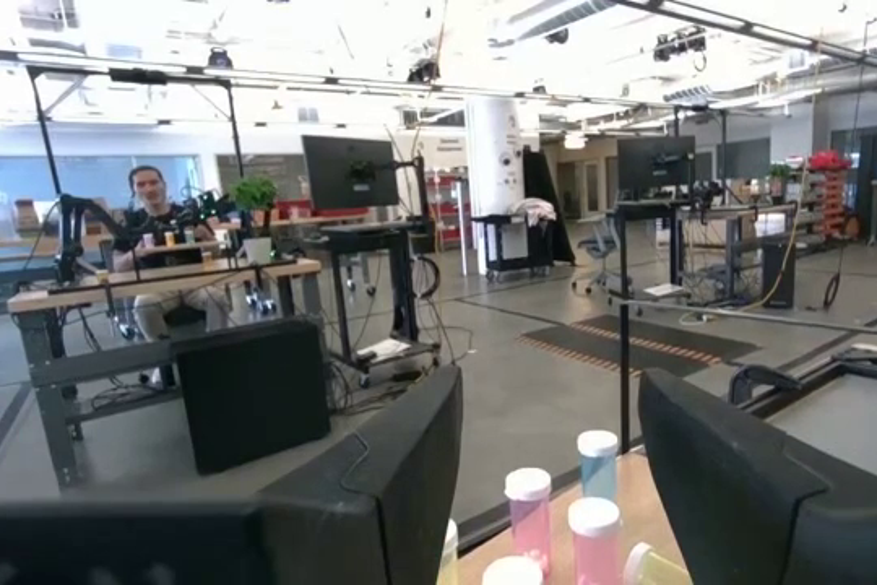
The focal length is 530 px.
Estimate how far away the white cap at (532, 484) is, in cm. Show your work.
Actual size ≈ 2.6 cm
Edges: (505, 484), (549, 484)
Apparent size = 549 - 505 = 44 px
Depth = focal length × actual size / apparent size = 530 × 2.6 / 44 = 31.3 cm
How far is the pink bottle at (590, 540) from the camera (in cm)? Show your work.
Actual size ≈ 2.4 cm
Edges: (574, 541), (618, 540)
Apparent size = √((618 - 574)² + (541 - 540)²) = 44 px
Depth = focal length × actual size / apparent size = 530 × 2.4 / 44 = 28.9 cm
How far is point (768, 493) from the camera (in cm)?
6.3
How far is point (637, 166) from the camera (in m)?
3.467
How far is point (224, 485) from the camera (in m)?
2.176
